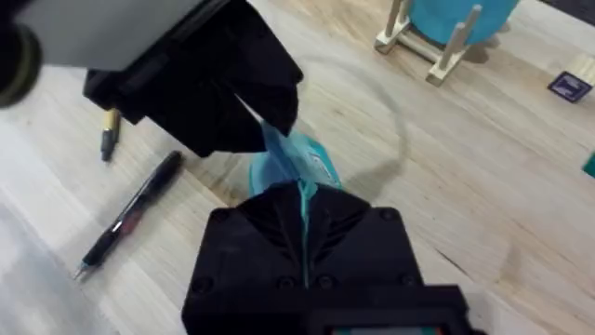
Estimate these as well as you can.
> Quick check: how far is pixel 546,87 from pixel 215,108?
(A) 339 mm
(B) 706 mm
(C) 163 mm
A
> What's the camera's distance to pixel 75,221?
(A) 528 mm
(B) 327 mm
B
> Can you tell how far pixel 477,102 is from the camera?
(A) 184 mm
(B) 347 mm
B
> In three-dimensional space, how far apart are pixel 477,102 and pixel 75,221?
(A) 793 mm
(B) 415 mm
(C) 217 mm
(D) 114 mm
B
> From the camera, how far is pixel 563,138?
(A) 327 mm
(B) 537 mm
A
